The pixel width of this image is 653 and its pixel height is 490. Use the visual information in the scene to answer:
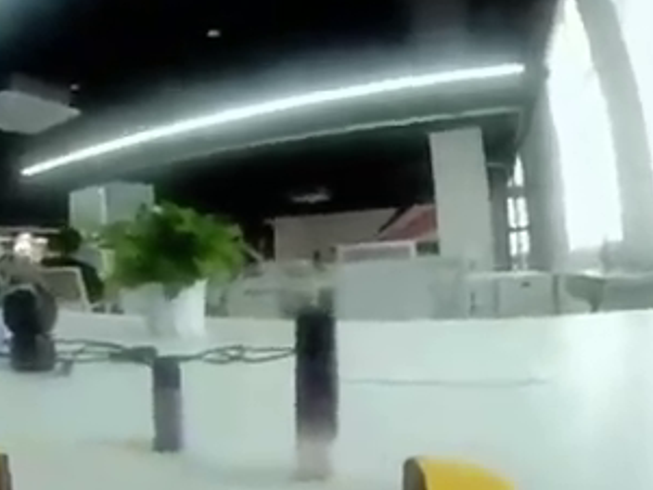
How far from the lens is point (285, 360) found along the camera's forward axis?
0.76 m

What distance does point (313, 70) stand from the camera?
3847 millimetres

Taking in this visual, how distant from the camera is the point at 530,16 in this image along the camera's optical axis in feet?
10.19

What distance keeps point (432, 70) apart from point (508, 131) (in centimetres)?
192.8

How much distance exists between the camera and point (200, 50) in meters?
3.27

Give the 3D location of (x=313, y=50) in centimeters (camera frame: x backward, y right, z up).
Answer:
(-352.5, -5.2, 157.9)

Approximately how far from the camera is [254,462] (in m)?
0.33

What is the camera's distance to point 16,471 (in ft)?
0.85

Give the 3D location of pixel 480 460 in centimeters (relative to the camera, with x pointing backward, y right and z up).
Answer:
(-32.3, 13.0, -16.7)

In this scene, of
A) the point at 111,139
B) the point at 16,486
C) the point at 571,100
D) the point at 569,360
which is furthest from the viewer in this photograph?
the point at 111,139

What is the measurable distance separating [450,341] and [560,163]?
11.631 ft

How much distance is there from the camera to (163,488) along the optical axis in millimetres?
276

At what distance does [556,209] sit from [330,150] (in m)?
2.79

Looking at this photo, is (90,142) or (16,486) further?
(90,142)

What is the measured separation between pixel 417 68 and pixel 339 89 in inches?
29.78

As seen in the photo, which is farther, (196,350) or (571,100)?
(571,100)

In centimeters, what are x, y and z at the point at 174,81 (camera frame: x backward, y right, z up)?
(-367.6, -127.9, 144.9)

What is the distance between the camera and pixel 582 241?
319.4 centimetres

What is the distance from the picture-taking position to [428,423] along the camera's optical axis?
42.0 centimetres

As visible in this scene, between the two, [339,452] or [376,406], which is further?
[376,406]

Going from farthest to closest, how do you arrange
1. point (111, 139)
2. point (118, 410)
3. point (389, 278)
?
point (111, 139), point (389, 278), point (118, 410)

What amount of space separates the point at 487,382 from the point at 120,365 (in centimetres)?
56.9

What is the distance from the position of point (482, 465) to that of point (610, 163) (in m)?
2.83
